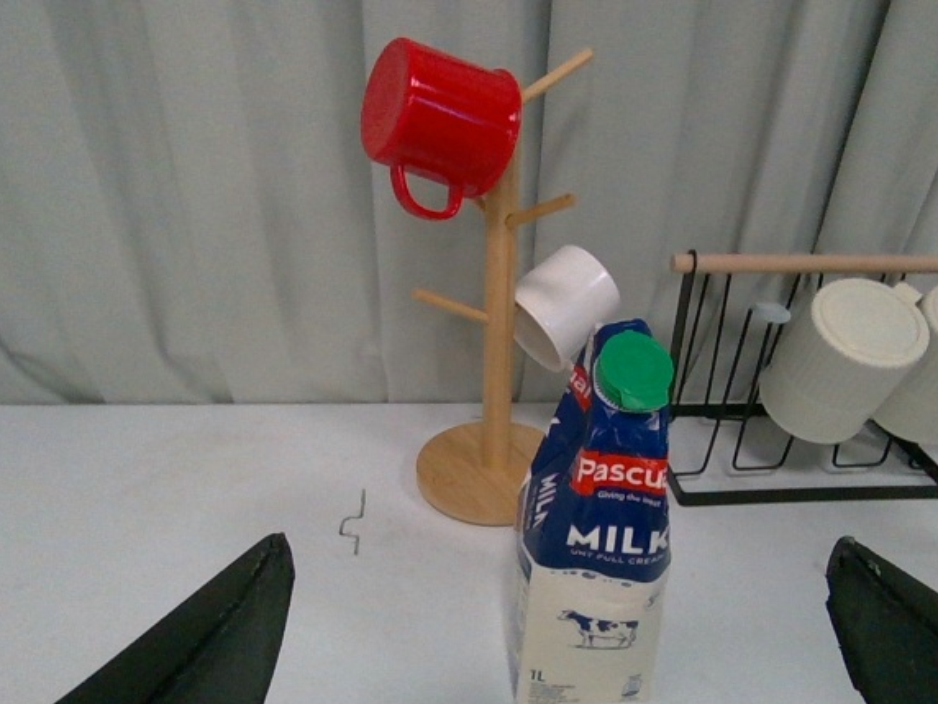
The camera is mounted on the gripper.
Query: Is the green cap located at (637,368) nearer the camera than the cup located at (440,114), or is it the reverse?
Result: The green cap
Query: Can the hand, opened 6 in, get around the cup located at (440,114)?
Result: Yes
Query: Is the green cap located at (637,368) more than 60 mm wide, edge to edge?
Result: No
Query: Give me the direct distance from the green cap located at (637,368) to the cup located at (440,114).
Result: ~18.3 cm
